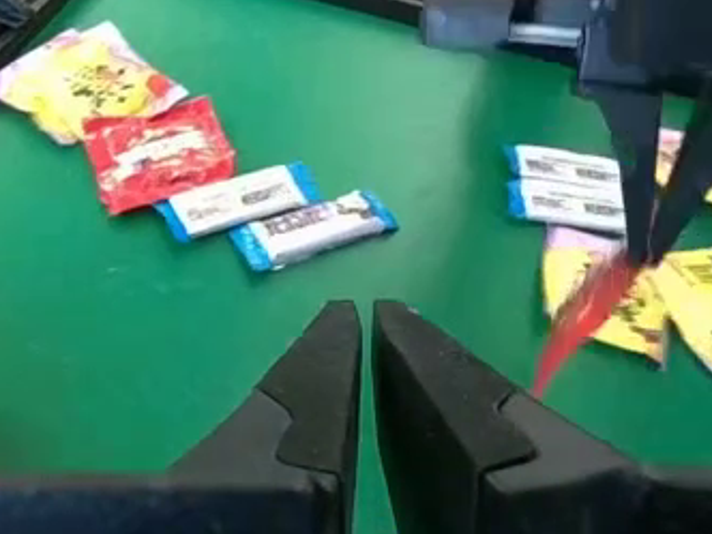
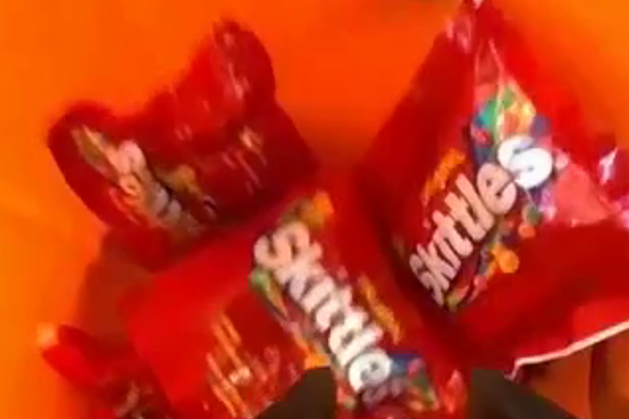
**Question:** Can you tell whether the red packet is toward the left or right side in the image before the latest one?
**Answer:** Left

